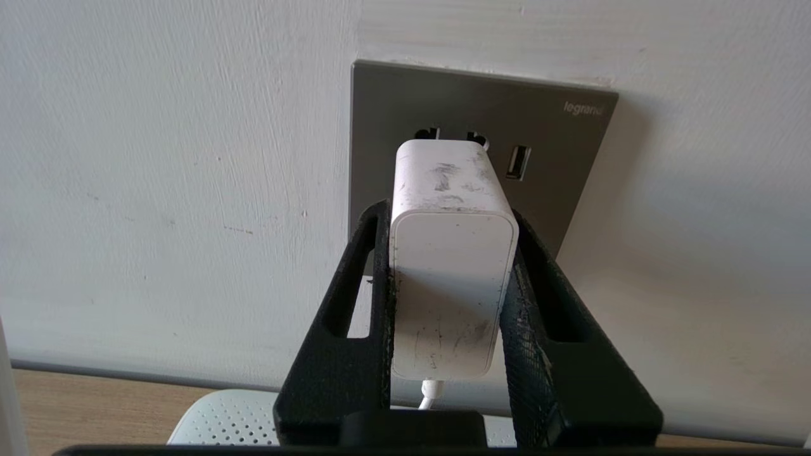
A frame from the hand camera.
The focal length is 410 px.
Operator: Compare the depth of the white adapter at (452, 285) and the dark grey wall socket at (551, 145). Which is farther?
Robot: The dark grey wall socket is deeper.
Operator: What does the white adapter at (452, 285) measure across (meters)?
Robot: That'd be about 0.028m.
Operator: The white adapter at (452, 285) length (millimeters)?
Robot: 69mm or so.
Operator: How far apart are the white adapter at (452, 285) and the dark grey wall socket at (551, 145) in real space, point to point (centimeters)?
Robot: Approximately 7.3cm.
